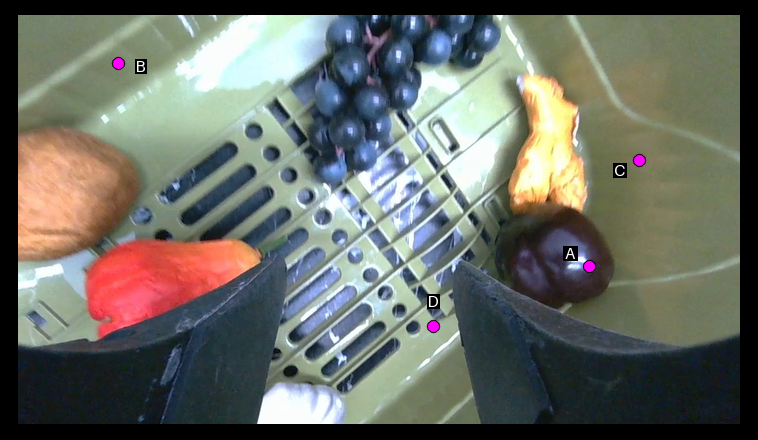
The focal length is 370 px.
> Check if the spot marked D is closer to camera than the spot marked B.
No.
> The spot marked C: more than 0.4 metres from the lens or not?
No.
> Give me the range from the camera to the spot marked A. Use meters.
0.200 metres.
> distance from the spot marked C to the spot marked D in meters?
0.164 metres.
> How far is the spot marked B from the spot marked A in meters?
0.263 metres.
